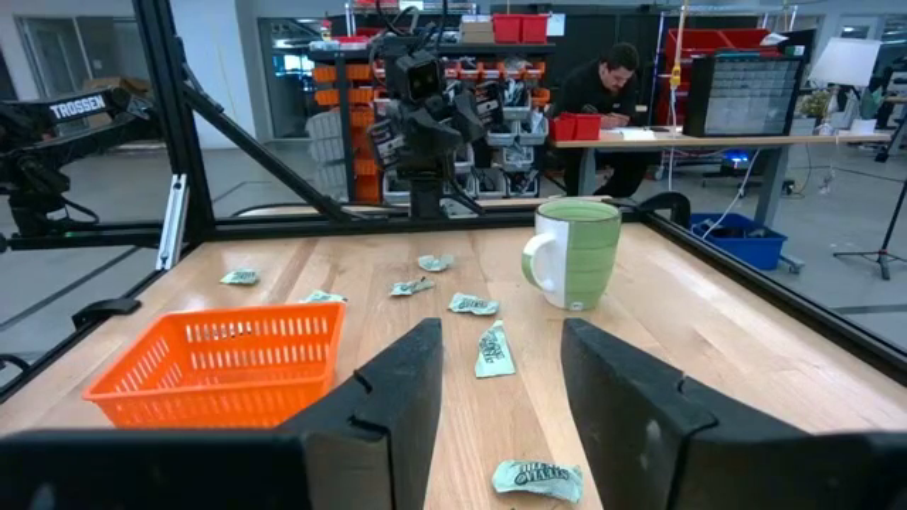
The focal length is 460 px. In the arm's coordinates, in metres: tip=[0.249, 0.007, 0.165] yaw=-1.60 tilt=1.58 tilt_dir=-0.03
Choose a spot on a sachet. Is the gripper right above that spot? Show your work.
Sachet: pixel (493, 349)
Going straight down, the gripper lands: below the picture
Gap right in the picture ≈ 0.019 m
Gap up in the picture ≈ 0.265 m
Picture right, in the arm's axes = (cos(yaw), sin(yaw)) = (cos(-1.60), sin(-1.60)) = (-0.029, -1.000)
Picture up, in the arm's axes = (-sin(yaw), cos(yaw)) = (1.000, -0.029)
Move = gap right × picture right + gap up × picture up = 0.019 × (-0.029, -1.000) + 0.265 × (1.000, -0.029) = (0.264, -0.027) m
Target = tip + move = (0.249, 0.007) + (0.264, -0.027) = (0.513, -0.020) m
Length of the move = √(0.264² + (-0.027)²) = 0.265 m
Lined up (within 0.02 m)? 0.265 ≥ 0.02, so no
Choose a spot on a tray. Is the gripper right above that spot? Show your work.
Tray: pixel (220, 360)
Going straight down, the gripper lands: below the picture
Gap right in the picture ≈ -0.216 m
Gap up in the picture ≈ 0.240 m
Picture right, in the arm's axes = (cos(yaw), sin(yaw)) = (cos(-1.60), sin(-1.60)) = (-0.029, -1.000)
Picture up, in the arm's axes = (-sin(yaw), cos(yaw)) = (1.000, -0.029)
Move = gap right × picture right + gap up × picture up = -0.216 × (-0.029, -1.000) + 0.240 × (1.000, -0.029) = (0.246, 0.209) m
Target = tip + move = (0.249, 0.007) + (0.246, 0.209) = (0.495, 0.216) m
Length of the move = √(0.246² + 0.209²) = 0.323 m
Lined up (within 0.02 m)? 0.323 ≥ 0.02, so no
